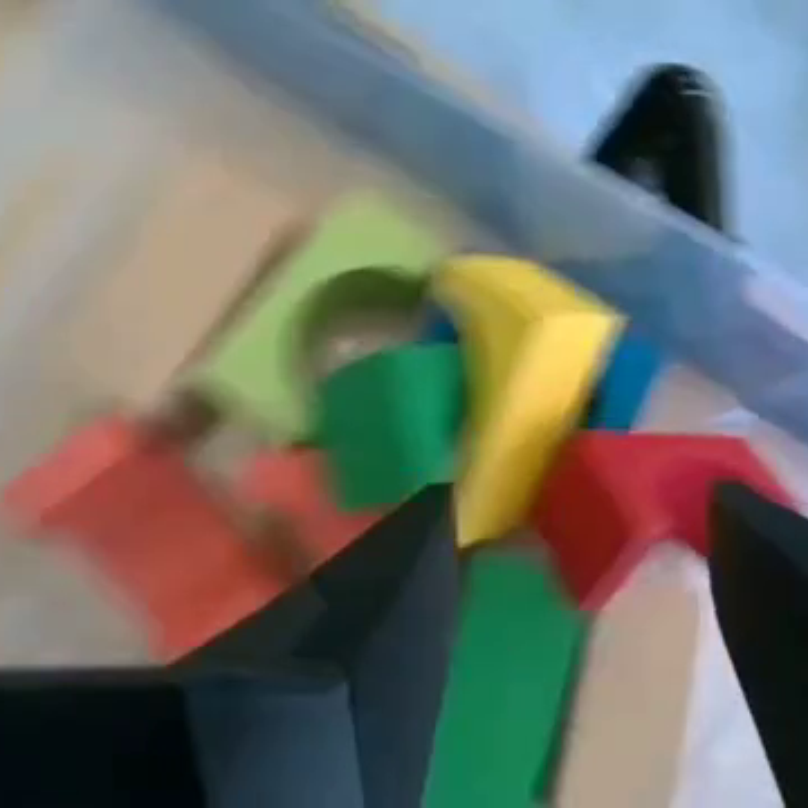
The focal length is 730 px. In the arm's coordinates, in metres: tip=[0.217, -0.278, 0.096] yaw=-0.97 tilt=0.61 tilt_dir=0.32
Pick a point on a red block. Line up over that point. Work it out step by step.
Red block: pixel (625, 497)
Spot straight below the gripper: (501, 537)
Gap right in the picture: about 0.024 m
Gap up in the picture: about 0.009 m
Picture right, in the arm's axes = (cos(yaw), sin(yaw)) = (cos(-0.97), sin(-0.97)) = (0.565, -0.825)
Picture up, in the arm's axes = (-sin(yaw), cos(yaw)) = (0.825, 0.565)
Move = gap right * picture right + gap up * picture up = 0.024 * (0.565, -0.825) + 0.009 * (0.825, 0.565) = (0.021, -0.015) m
New position = tip + move = (0.217, -0.278) + (0.021, -0.015) = (0.238, -0.293) m
Distance to move = sqrt(0.021^2 + (-0.015)^2) = 0.026 m
Lined up before the move (within 0.02 m)? 0.026 >= 0.02, so no
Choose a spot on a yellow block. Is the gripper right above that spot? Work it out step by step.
Yellow block: pixel (539, 328)
Spot straight below the gripper: (501, 537)
Gap right in the picture: about 0.003 m
Gap up in the picture: about 0.042 m
Picture right, in the arm's axes = (cos(yaw), sin(yaw)) = (cos(-0.97), sin(-0.97)) = (0.565, -0.825)
Picture up, in the arm's axes = (-sin(yaw), cos(yaw)) = (0.825, 0.565)
Move = gap right * picture right + gap up * picture up = 0.003 * (0.565, -0.825) + 0.042 * (0.825, 0.565) = (0.036, 0.021) m
New position = tip + move = (0.217, -0.278) + (0.036, 0.021) = (0.253, -0.257) m
Distance to move = sqrt(0.036^2 + 0.021^2) = 0.042 m
Lined up (within 0.02 m)? 0.042 >= 0.02, so no
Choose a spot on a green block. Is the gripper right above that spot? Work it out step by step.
Green block: pixel (389, 400)
Spot straight below the gripper: (501, 537)
Gap right in the picture: about -0.027 m
Gap up in the picture: about 0.027 m
Picture right, in the arm's axes = (cos(yaw), sin(yaw)) = (cos(-0.97), sin(-0.97)) = (0.565, -0.825)
Picture up, in the arm's axes = (-sin(yaw), cos(yaw)) = (0.825, 0.565)
Move = gap right * picture right + gap up * picture up = -0.027 * (0.565, -0.825) + 0.027 * (0.825, 0.565) = (0.007, 0.038) m
New position = tip + move = (0.217, -0.278) + (0.007, 0.038) = (0.224, -0.240) m
Distance to move = sqrt(0.007^2 + 0.038^2) = 0.039 m
Lined up (within 0.02 m)? 0.039 >= 0.02, so no
